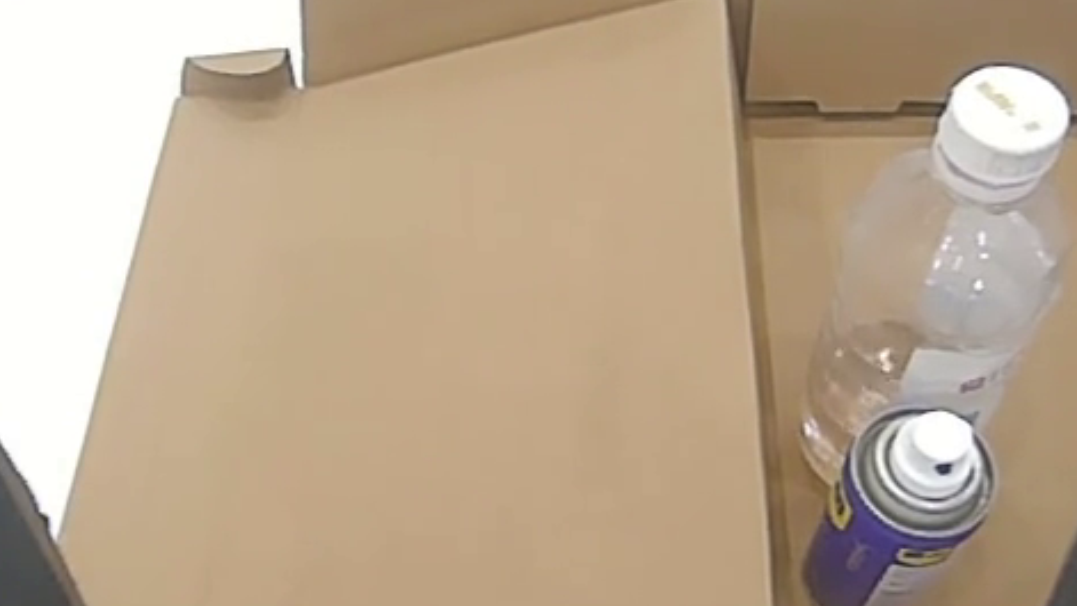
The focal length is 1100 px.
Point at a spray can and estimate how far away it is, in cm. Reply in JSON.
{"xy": [904, 520], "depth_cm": 31.5}
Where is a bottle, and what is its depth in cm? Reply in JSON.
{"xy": [952, 266], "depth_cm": 30.2}
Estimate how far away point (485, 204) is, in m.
0.453
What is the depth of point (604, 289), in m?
0.413
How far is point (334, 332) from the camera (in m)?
0.444
